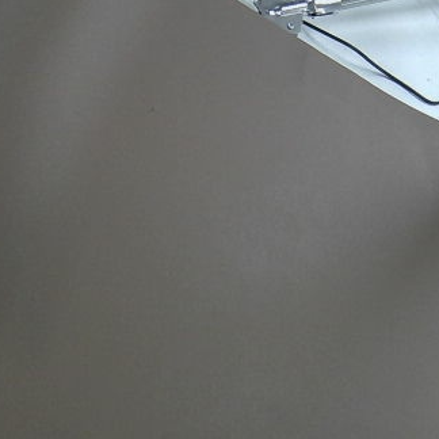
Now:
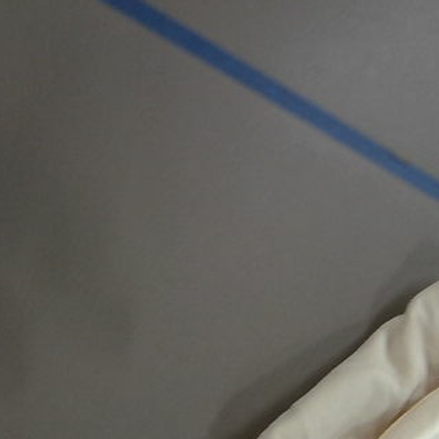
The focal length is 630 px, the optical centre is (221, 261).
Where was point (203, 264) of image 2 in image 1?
out of view
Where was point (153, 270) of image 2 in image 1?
out of view
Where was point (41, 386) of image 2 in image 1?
out of view
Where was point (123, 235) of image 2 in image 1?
out of view
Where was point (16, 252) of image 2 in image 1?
out of view
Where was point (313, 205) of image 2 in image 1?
out of view
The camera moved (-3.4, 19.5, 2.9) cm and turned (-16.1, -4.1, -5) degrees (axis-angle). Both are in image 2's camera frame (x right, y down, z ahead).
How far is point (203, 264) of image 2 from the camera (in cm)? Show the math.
Match in image 1: out of view, so can't triangulate
Depth by eye ≈ 25.2 cm
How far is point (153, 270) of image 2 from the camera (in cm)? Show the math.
Match in image 1: out of view, so can't triangulate
Depth by eye ≈ 24.3 cm
